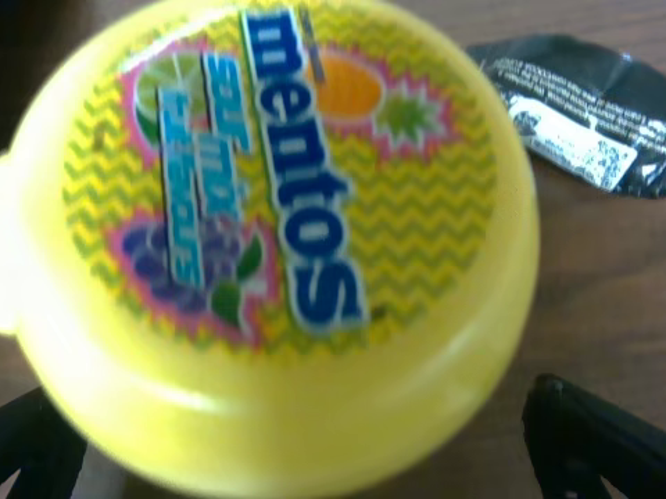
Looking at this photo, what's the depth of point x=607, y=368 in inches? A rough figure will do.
It's roughly 5 inches from the lens.

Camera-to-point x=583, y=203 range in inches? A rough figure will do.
About 6 inches.

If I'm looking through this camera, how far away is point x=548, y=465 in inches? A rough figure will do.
I'd estimate 4 inches.

